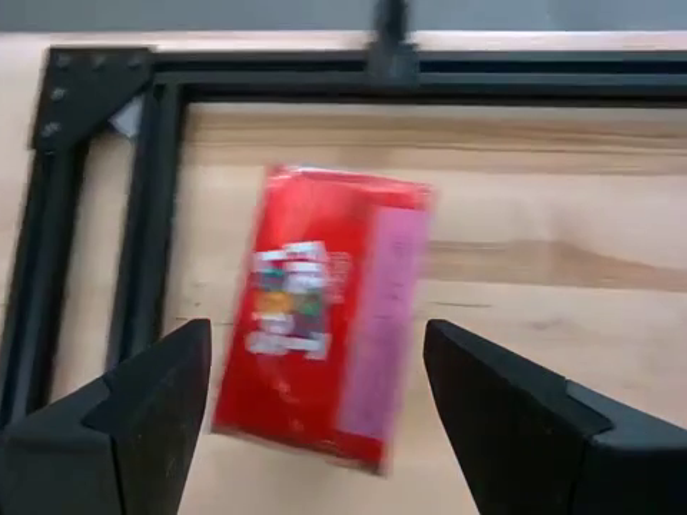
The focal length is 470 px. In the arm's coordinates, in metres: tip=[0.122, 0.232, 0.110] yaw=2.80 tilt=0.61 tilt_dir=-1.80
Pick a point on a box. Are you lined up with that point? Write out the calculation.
Box: at (325, 315)
Going straight down, the gripper lands at: (325, 346)
Gap right in the image ≈ 0.000 m
Gap up in the image ≈ 0.009 m
Image right, in the arm's axes = (cos(yaw), sin(yaw)) = (cos(2.80), sin(2.80)) = (-0.942, 0.335)
Image up, in the arm's axes = (-sin(yaw), cos(yaw)) = (-0.335, -0.942)
Move = gap right × image right + gap up × image up = 0.000 × (-0.942, 0.335) + 0.009 × (-0.335, -0.942) = (-0.003, -0.008) m
Goal = tip + move = (0.122, 0.232) + (-0.003, -0.008) = (0.119, 0.224) m
Distance to move = √((-0.003)² + (-0.008)²) = 0.009 m
Lined up (within 0.02 m)? 0.009 < 0.02, so yes
